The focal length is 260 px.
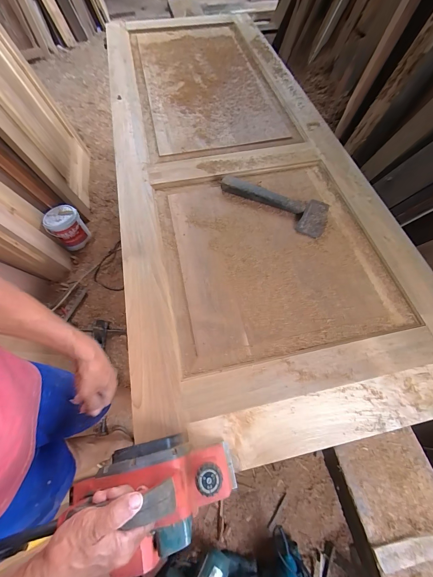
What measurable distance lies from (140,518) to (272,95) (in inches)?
56.41

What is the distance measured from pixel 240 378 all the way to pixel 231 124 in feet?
3.165

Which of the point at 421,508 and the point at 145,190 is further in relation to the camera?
the point at 145,190

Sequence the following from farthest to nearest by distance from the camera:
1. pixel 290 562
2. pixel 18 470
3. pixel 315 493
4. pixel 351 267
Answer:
pixel 315 493, pixel 290 562, pixel 351 267, pixel 18 470

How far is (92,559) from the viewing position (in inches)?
11.33

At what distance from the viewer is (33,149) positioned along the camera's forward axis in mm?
1273

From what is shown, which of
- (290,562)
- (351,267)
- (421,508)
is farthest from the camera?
(290,562)

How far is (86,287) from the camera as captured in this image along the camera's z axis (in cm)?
135.3

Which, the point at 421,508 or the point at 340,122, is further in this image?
the point at 340,122

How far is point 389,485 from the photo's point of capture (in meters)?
0.510

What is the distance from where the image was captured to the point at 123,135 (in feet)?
3.169

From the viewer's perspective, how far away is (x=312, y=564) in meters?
0.840

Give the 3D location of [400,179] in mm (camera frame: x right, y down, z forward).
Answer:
(703, -417, 976)

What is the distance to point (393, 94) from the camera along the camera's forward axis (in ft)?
3.702

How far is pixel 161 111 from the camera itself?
1.012 metres

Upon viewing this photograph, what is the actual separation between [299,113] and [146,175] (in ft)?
2.264

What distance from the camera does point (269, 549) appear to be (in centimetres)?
87.1

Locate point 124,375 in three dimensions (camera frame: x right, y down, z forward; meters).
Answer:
(-0.430, 0.406, 1.191)

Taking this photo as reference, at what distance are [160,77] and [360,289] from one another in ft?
3.927

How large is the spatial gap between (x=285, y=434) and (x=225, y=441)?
0.118 metres

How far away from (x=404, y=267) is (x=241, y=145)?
68.4 centimetres

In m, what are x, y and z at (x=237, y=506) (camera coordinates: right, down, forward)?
(0.078, 0.811, 0.950)

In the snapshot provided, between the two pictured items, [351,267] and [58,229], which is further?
[58,229]
